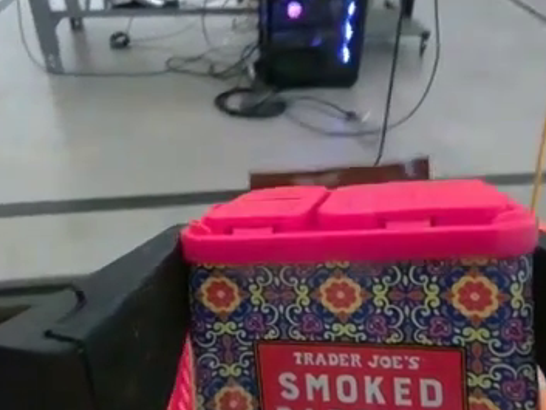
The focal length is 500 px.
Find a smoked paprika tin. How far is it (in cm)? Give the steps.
Location: (364, 304)
Edge pixels: (191, 304), (532, 304)
Span in the image = 532 − 191 = 341 px
True span ≈ 5.8 cm
Depth = focal length × true span / span in the image = 500 × 5.8 / 341 = 8.5 cm
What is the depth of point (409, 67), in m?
2.625
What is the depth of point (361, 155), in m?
1.925
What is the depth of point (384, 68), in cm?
259.2
